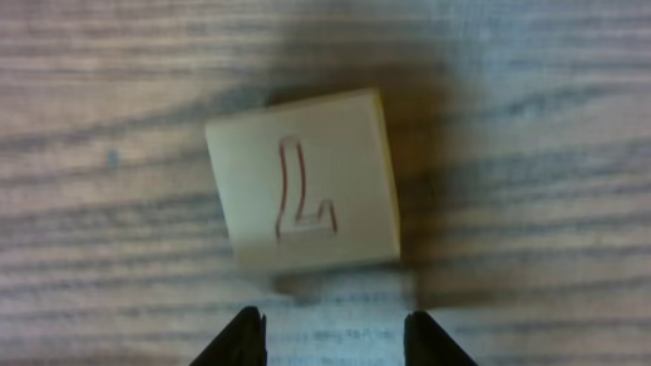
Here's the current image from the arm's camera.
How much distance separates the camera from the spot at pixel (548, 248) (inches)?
~3.7 in.
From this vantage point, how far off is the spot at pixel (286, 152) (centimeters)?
~7.1 cm.
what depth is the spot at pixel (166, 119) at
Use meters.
~0.105 m.
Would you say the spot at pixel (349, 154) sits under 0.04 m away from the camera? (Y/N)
N.
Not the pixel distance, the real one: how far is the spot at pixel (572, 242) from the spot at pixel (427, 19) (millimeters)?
~63 mm.
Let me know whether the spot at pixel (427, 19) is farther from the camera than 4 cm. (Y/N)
Y.
